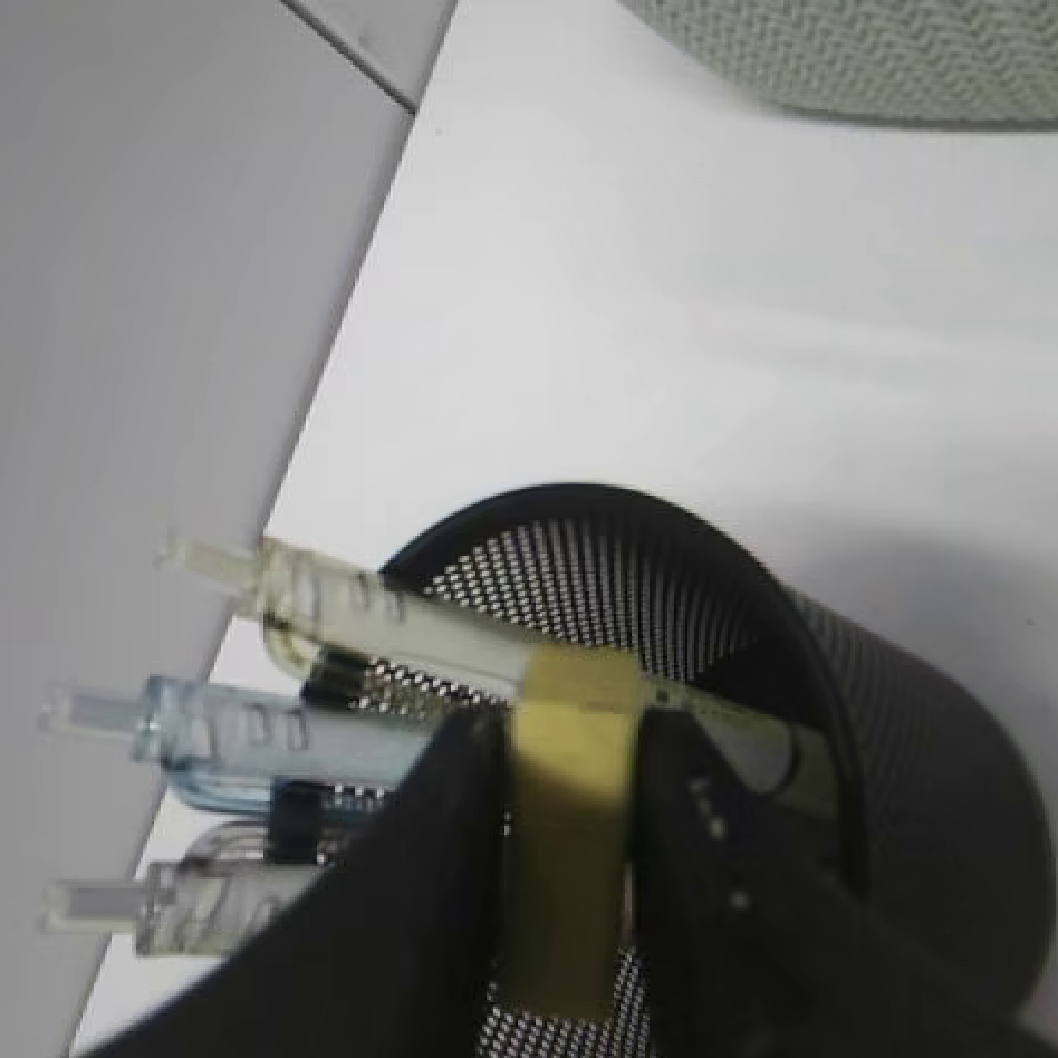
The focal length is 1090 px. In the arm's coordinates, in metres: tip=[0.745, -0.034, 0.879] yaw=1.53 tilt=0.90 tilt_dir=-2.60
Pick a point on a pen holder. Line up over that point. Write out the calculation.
Pen holder: pixel (599, 568)
Going straight down, the gripper lands at: (882, 851)
Offset right in the picture ≈ -0.006 m
Offset up in the picture ≈ 0.034 m
Picture right, in the arm's axes = (cos(yaw), sin(yaw)) = (cos(1.53), sin(1.53)) = (0.041, 0.999)
Picture up, in the arm's axes = (-sin(yaw), cos(yaw)) = (-0.999, 0.041)
Move = offset right * picture right + offset up * picture up = -0.006 * (0.041, 0.999) + 0.034 * (-0.999, 0.041) = (-0.034, -0.005) m
New position = tip + move = (0.745, -0.034) + (-0.034, -0.005) = (0.711, -0.039) m
Length of the move = sqrt((-0.034)^2 + (-0.005)^2) = 0.034 m
Already lined up (within 0.02 m)? 0.034 >= 0.02, so no
